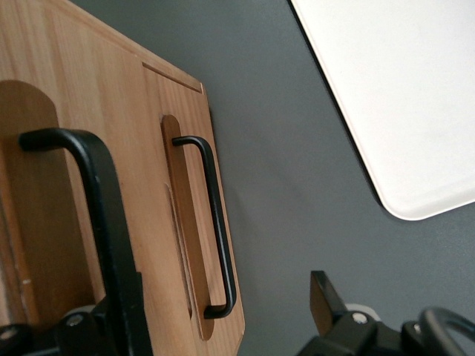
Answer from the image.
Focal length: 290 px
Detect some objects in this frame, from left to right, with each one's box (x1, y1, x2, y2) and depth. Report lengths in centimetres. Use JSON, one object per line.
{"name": "wooden cabinet", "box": [0, 0, 244, 356], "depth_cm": 14.5}
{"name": "white tray", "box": [292, 0, 475, 220], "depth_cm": 31.9}

